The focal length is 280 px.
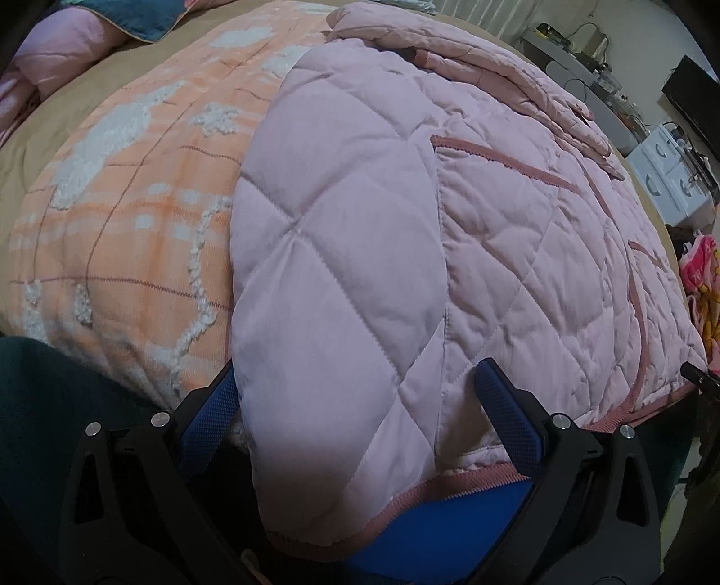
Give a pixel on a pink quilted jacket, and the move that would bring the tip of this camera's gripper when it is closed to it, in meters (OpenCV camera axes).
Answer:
(404,216), offset (0.016, -0.060, -0.034)

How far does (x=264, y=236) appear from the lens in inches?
3.39

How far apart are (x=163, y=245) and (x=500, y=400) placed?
14.9 cm

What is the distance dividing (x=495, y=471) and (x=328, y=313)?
101 mm

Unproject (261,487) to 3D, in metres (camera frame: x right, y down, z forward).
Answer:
(-0.033, 0.067, 0.070)

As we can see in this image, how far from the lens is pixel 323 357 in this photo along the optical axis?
3.04 inches

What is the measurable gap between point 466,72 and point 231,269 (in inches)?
11.51

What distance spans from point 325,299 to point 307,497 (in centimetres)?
6.5

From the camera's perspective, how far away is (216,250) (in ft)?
0.359

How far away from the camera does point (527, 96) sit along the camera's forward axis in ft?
0.744

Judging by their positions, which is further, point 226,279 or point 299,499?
point 226,279

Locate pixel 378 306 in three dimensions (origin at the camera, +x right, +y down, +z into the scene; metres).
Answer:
(0.006, 0.006, 0.084)

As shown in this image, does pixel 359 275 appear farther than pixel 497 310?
No

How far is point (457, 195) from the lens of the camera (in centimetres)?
11.9

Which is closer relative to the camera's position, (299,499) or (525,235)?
(299,499)

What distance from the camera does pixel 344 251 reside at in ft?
0.279

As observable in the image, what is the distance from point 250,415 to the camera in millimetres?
75

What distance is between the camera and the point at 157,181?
108mm
